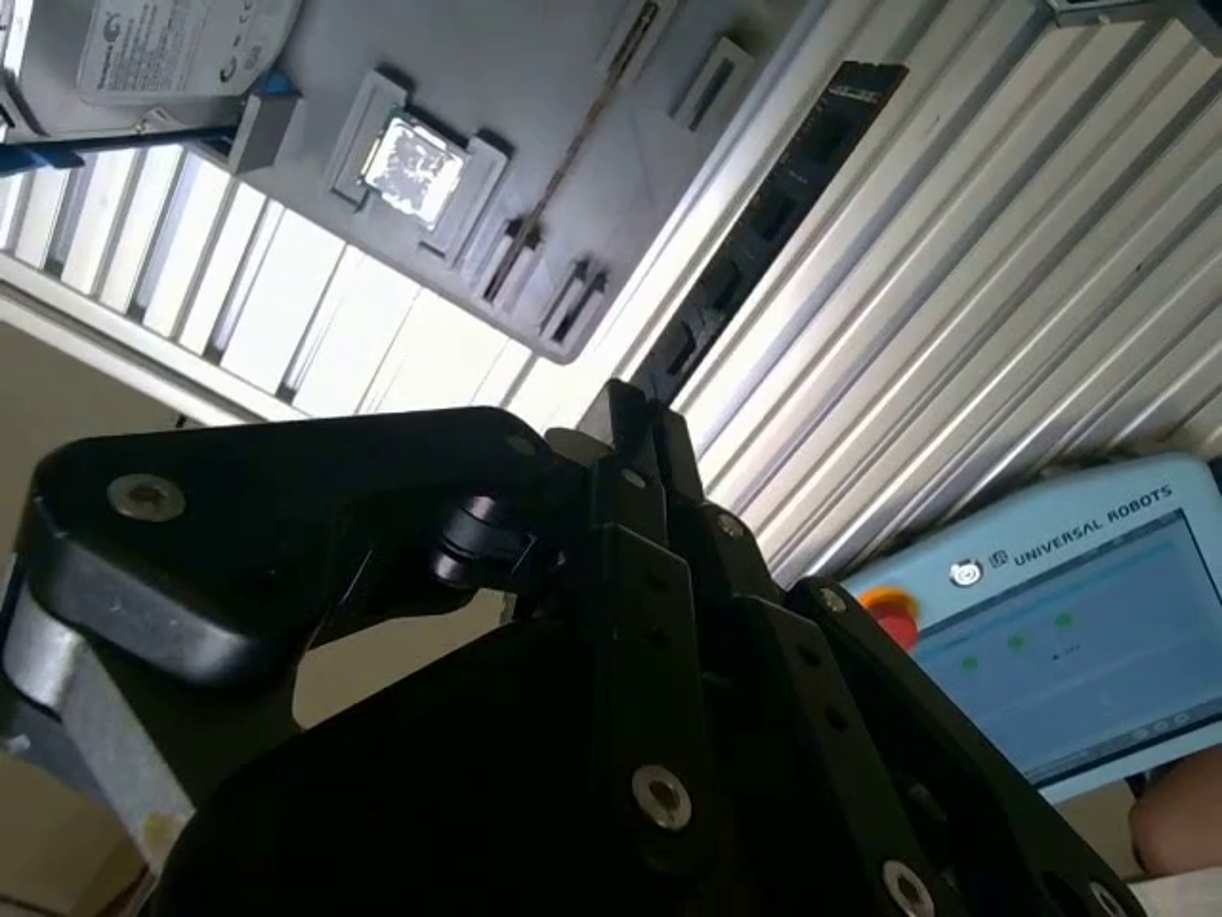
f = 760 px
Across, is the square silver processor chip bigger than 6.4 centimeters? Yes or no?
No
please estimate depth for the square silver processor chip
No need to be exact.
Approx. 32 centimeters
